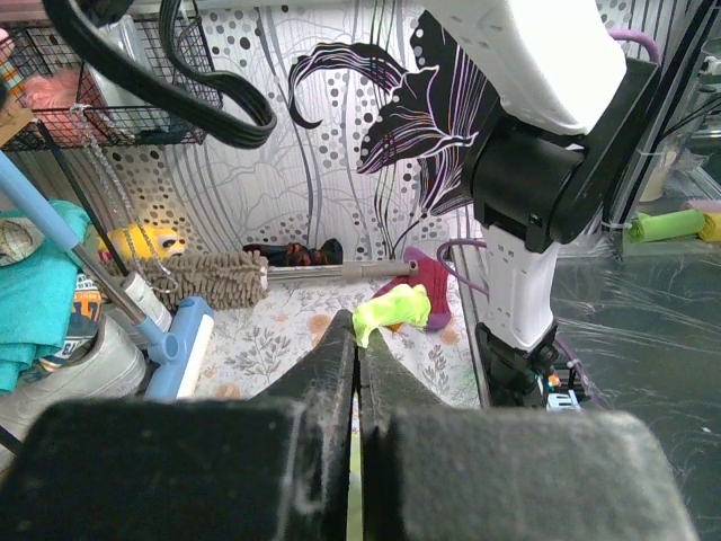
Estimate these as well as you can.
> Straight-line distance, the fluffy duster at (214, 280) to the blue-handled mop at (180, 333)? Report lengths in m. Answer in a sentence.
As the crow flies, the fluffy duster at (214, 280) to the blue-handled mop at (180, 333) is 0.114 m.
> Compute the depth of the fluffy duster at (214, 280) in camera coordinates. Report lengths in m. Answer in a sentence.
Judging by eye, the fluffy duster at (214, 280) is 0.744 m from the camera.
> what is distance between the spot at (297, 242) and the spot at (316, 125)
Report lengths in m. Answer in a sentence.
From the spot at (297, 242) to the spot at (316, 125) it is 0.255 m.
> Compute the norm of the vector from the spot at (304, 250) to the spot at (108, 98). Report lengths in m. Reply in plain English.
Straight-line distance, the spot at (304, 250) to the spot at (108, 98): 0.432 m.
